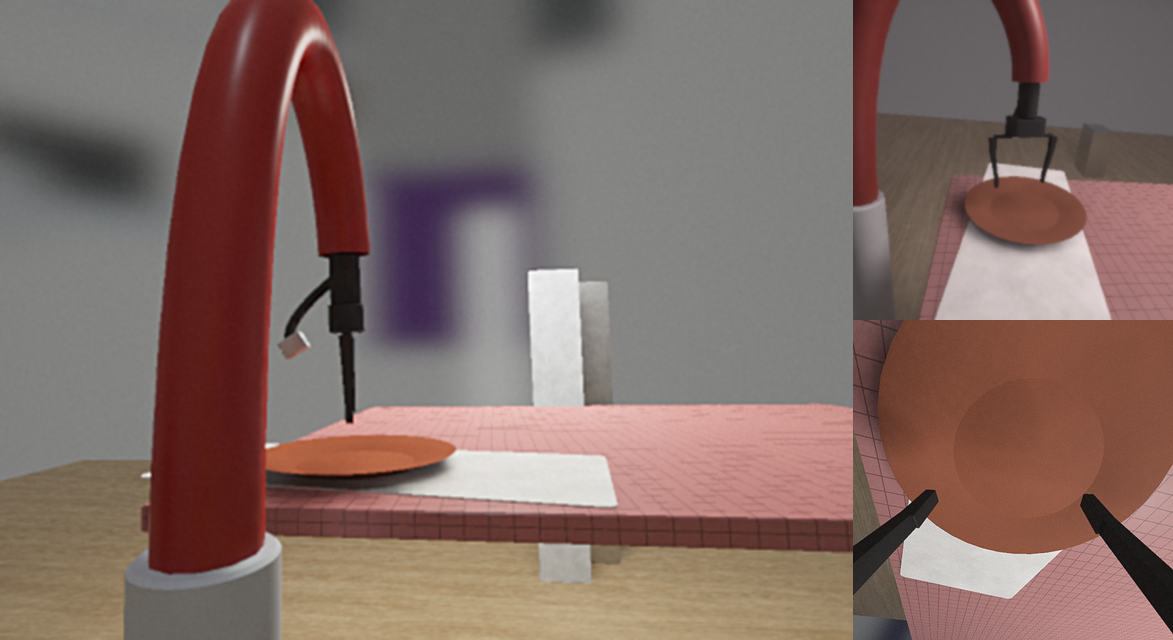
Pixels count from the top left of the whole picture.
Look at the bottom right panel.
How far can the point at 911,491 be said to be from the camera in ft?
0.524

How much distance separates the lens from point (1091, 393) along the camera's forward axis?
4.80 inches

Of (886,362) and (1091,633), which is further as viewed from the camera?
(1091,633)

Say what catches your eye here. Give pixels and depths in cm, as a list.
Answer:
- plate [1028,423]: 13.6 cm

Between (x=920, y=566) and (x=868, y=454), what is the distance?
0.214 m

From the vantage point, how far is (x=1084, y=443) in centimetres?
14.5

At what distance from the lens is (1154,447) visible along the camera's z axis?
0.443 feet

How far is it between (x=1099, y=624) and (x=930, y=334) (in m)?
0.670

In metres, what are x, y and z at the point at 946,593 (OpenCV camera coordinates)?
(-0.148, 0.254, 0.335)

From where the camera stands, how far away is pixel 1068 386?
0.396 ft

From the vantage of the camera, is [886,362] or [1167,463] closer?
[886,362]

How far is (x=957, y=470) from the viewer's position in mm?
162

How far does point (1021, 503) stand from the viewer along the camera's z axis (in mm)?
186

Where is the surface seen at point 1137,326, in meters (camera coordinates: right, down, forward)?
(0.077, -0.095, 0.093)

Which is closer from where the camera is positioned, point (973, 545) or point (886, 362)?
point (886, 362)

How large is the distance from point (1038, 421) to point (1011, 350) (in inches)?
2.15

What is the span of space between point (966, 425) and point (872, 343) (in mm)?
87

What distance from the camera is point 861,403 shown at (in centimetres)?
13.5
